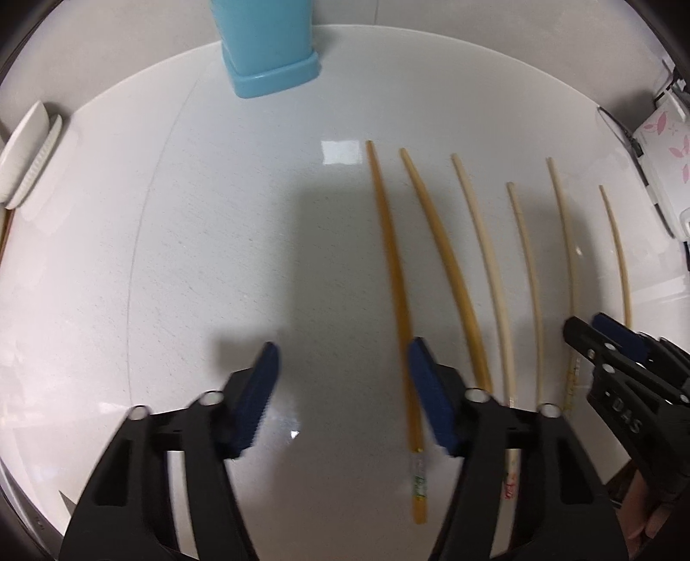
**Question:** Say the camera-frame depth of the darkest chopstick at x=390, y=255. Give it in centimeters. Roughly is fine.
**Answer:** Around 14 cm.

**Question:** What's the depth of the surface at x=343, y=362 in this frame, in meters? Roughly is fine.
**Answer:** Its depth is about 0.13 m.

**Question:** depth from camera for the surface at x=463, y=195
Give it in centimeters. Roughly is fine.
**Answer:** About 15 cm.

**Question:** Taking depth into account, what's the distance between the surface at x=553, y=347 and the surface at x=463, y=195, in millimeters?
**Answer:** Approximately 120 mm.

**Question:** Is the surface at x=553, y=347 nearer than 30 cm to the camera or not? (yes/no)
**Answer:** yes

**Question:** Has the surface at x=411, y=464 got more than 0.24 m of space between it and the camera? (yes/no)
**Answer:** no

